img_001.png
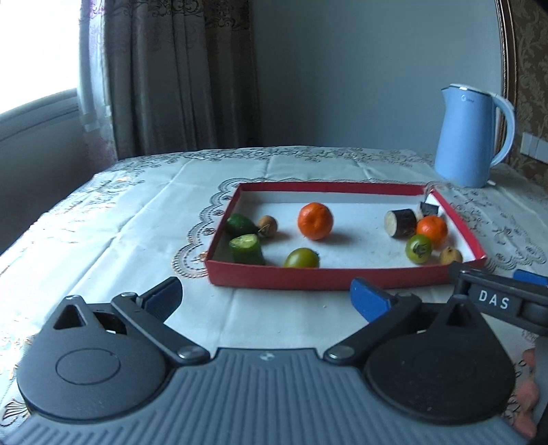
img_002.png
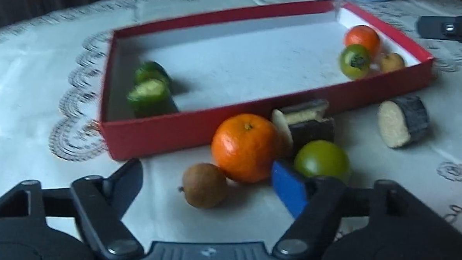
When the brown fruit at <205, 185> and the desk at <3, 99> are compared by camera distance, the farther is the desk.
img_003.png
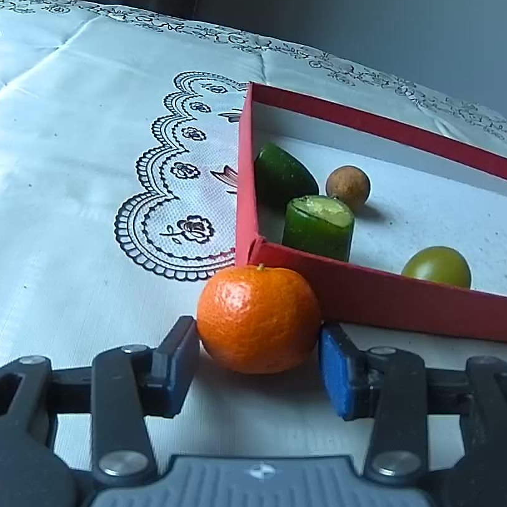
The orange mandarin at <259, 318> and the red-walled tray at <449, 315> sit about ten centimetres from each other.
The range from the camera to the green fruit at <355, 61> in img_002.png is twenty-four centimetres.
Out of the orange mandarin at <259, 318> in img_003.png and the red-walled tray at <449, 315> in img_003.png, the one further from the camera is the red-walled tray.
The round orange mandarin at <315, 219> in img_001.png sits twenty-nine centimetres from the camera.
